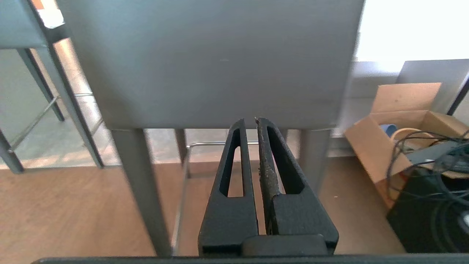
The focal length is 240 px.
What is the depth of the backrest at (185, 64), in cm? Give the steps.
Actual size ≈ 34.2 cm
Opposite edges: (81, 64), (349, 64)
Size in the image = 349 - 81 = 268 px
Distance from the camera = focal length * actual size / size in the image = 240 * 34.2 / 268 = 30.6 cm
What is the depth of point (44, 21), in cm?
72.8
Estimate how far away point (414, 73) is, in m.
1.077
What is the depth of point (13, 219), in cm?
82.8
